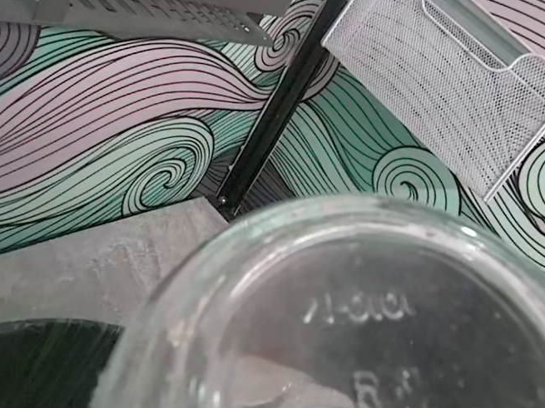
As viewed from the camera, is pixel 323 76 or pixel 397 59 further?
pixel 323 76

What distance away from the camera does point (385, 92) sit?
2.119 feet

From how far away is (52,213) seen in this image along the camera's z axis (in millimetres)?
650

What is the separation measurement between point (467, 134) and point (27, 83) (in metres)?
0.448

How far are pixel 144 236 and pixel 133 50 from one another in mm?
237

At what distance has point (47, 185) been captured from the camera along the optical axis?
2.017 feet

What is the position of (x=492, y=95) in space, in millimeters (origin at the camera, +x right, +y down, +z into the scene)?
(244, -113, 589)

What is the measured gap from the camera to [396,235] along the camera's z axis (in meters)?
0.096

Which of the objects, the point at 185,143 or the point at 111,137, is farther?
the point at 185,143

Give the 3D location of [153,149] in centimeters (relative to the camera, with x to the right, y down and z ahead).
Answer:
(-14.2, -6.5, 71.0)

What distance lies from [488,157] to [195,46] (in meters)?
0.349

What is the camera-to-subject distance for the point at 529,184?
2.199 feet

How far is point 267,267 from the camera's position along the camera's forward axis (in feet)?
0.297

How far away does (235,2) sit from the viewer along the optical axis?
1.191 ft

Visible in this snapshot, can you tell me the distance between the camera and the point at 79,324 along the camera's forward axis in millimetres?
267

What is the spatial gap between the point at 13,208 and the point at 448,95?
0.475 meters

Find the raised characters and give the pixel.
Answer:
(364,311)

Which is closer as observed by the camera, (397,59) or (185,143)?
(397,59)
